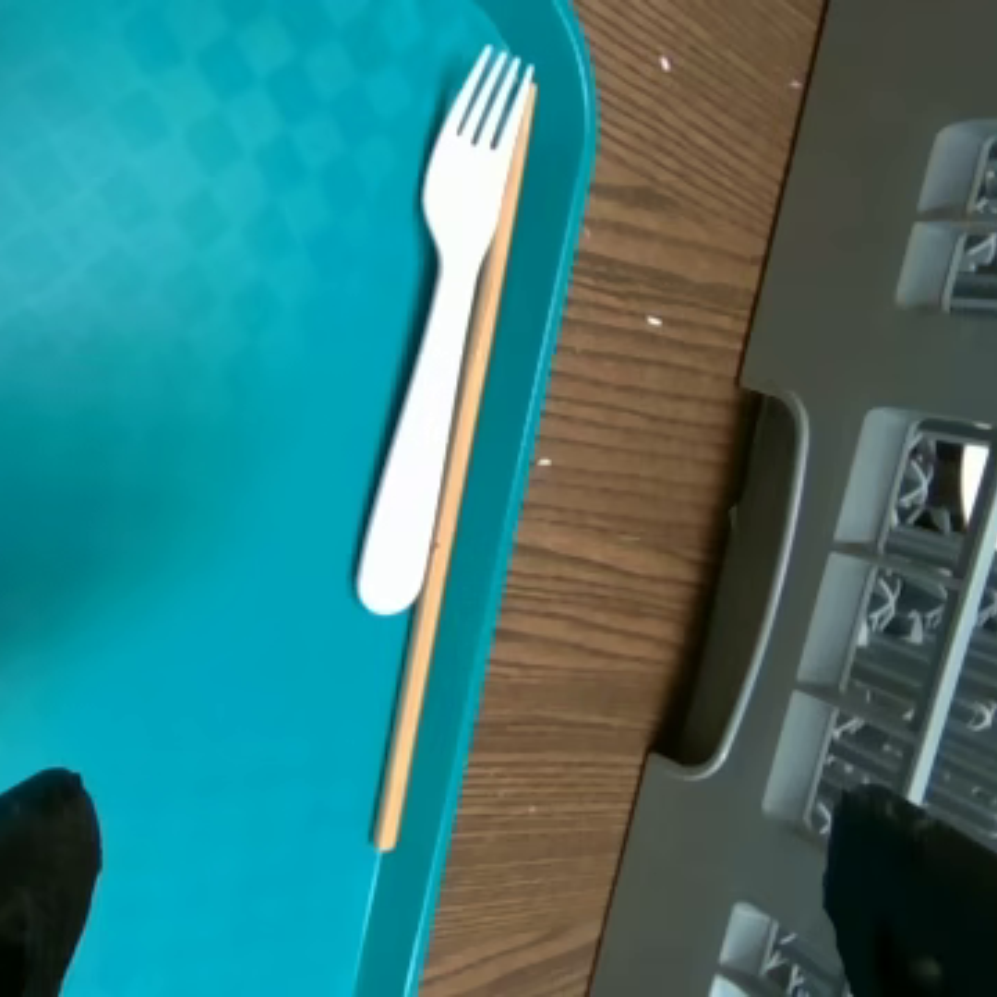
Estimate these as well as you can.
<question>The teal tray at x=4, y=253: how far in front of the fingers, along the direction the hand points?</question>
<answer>~128 millimeters</answer>
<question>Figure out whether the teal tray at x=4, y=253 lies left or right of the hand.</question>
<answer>Left</answer>
